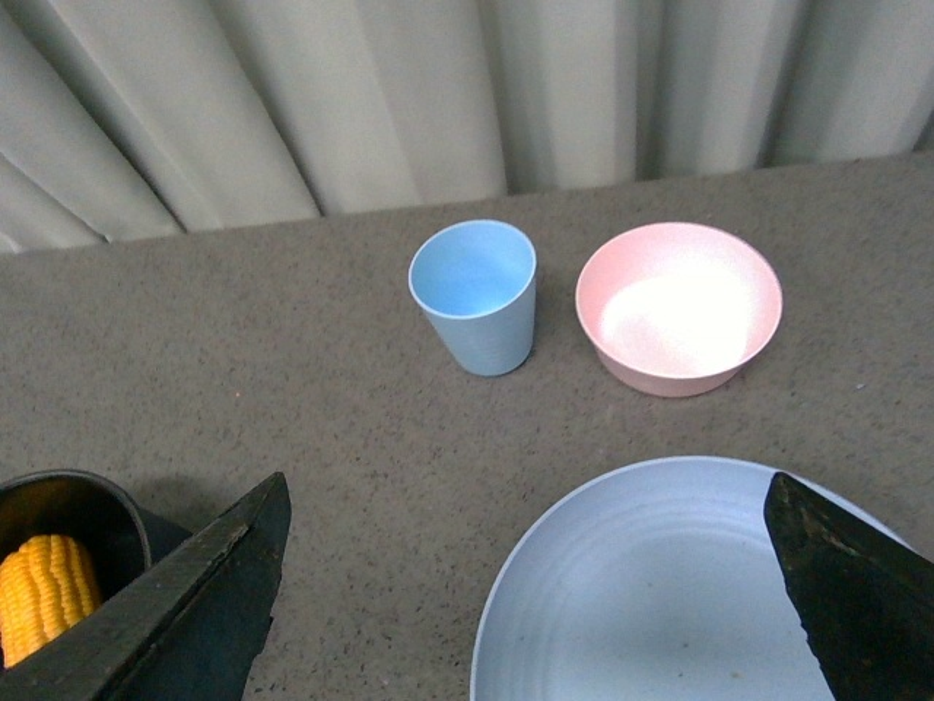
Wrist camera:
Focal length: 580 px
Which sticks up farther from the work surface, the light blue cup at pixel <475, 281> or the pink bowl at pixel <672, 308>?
The light blue cup.
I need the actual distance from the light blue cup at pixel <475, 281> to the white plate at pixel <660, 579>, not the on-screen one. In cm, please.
Roughly 21.0 centimeters.
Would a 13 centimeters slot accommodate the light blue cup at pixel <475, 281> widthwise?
Yes.
